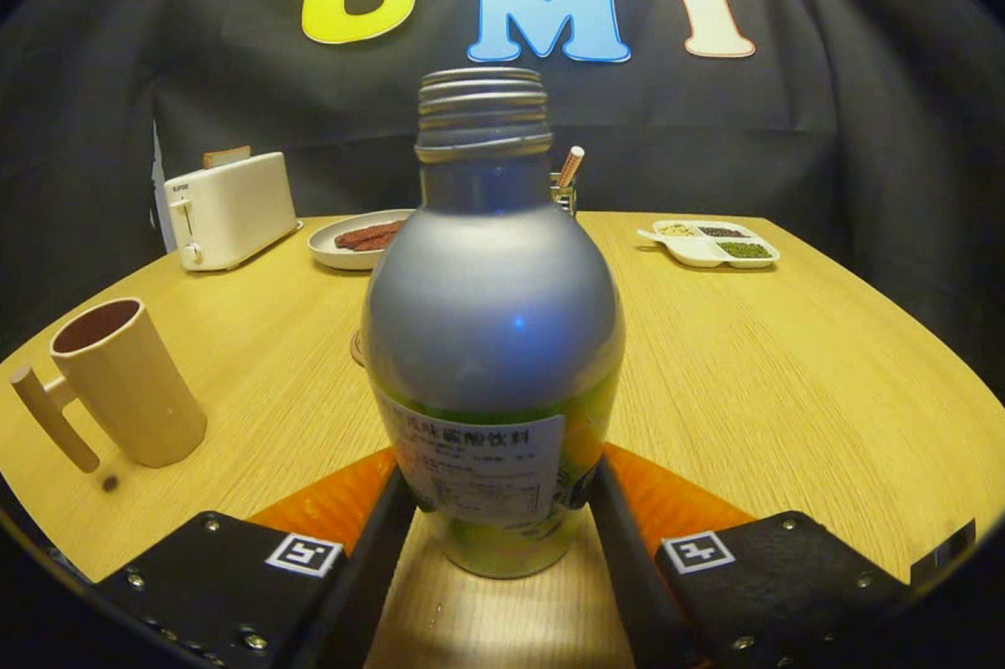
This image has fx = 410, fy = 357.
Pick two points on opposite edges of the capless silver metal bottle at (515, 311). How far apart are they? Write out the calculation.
Real size ≈ 5.8 cm
Edge pixels: (367, 360), (612, 280)
Size in pixels = √((612 - 367)² + (360 - 280)²) = 258 px
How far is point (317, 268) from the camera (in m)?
0.476
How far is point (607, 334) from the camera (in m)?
0.085
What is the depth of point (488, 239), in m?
0.079
